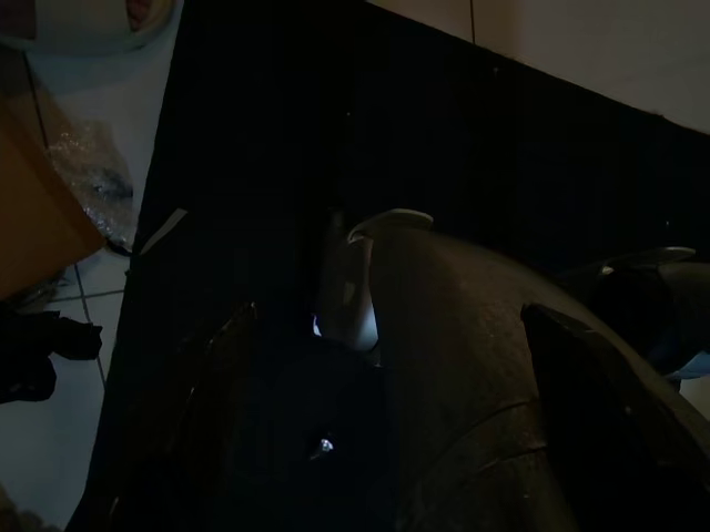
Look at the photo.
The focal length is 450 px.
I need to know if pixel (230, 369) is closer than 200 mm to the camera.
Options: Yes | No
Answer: Yes
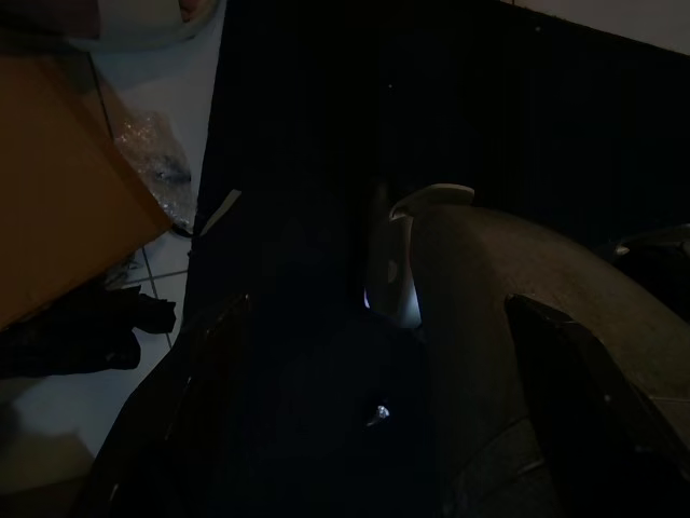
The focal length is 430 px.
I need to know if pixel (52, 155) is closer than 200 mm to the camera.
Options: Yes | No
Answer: No
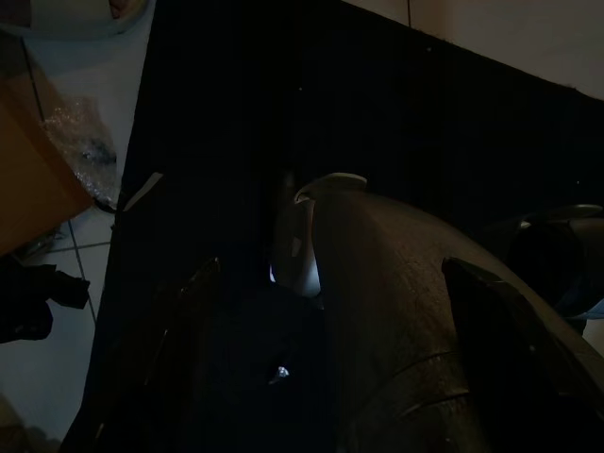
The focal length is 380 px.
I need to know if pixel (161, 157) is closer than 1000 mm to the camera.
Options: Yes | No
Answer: Yes
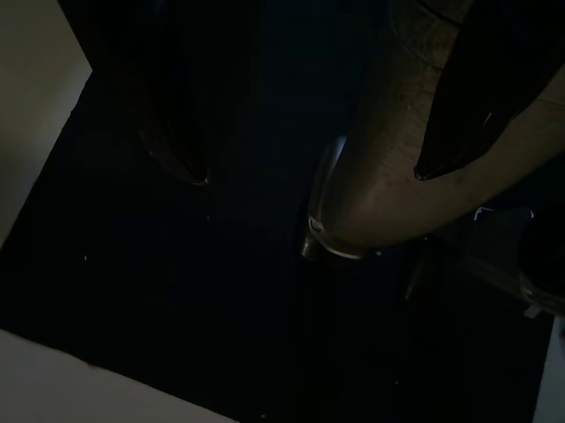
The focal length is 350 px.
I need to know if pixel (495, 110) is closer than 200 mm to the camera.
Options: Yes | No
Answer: Yes
